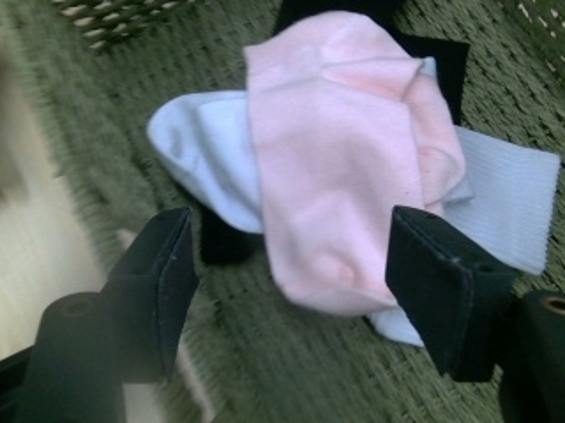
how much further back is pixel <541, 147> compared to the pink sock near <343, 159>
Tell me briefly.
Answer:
About 0.043 meters further away.
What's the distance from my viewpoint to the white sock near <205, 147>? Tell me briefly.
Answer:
Depth: 0.204 meters.
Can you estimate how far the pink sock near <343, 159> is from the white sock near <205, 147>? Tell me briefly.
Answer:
Roughly 0.073 meters.
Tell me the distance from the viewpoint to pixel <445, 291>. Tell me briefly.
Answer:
0.077 meters or so.
